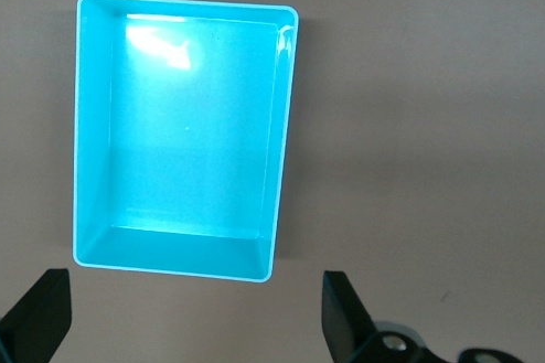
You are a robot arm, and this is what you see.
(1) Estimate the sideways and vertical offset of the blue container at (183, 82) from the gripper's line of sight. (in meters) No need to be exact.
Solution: 0.04 to the left, 0.10 up
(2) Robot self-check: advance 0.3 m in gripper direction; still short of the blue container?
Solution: Yes.
